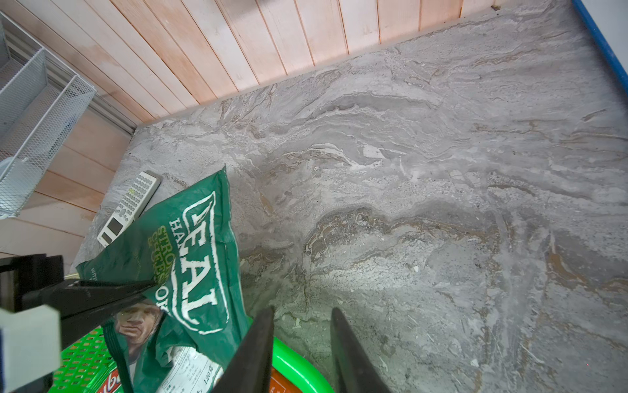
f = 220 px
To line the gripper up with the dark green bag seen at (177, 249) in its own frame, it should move 129mm left and 61mm down.
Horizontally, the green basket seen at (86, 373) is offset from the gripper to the left.
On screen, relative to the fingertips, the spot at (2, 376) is lower.
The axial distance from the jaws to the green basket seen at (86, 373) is 102mm.
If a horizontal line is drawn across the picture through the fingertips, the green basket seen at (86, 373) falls below it.
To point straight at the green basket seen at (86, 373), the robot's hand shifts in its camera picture down.
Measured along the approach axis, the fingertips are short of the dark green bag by 115mm.
